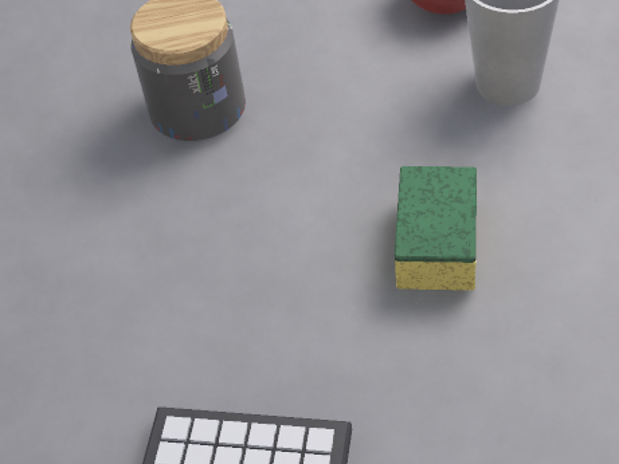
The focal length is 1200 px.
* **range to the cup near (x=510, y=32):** 90cm.
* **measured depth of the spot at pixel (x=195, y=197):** 93cm.
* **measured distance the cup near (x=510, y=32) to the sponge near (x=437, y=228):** 17cm.
